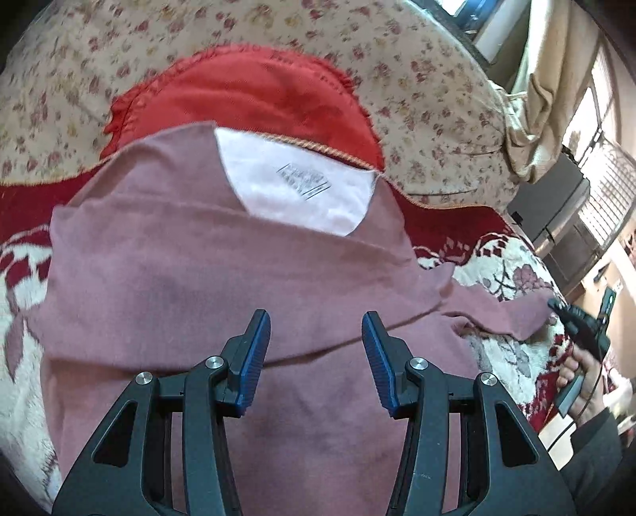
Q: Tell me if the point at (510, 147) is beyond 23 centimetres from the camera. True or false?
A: true
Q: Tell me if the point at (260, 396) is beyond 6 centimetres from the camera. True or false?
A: true
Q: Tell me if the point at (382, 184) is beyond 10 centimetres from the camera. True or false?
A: true
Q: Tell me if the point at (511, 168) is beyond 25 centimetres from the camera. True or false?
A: true
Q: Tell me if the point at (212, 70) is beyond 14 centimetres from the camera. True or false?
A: true
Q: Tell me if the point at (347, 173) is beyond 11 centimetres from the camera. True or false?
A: true
